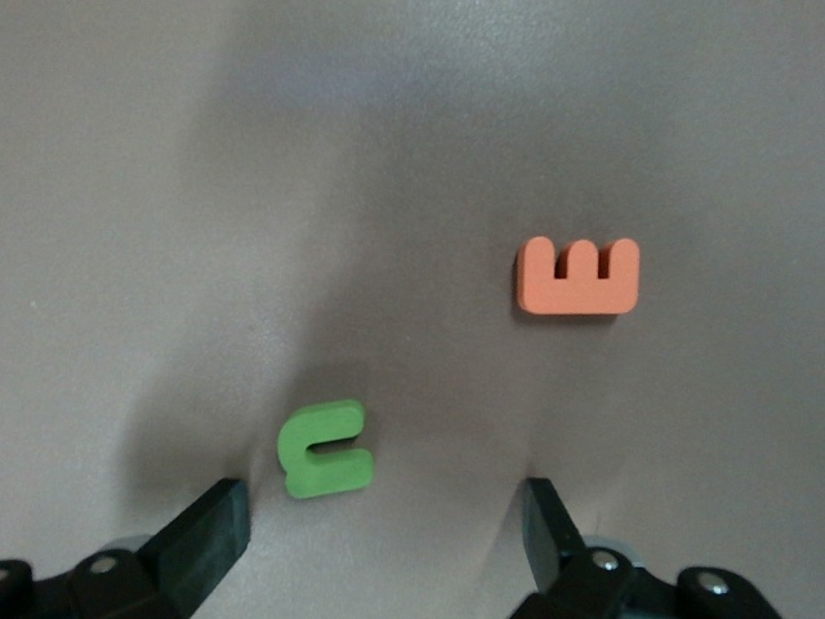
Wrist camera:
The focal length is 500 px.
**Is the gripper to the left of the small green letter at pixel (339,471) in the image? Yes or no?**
no

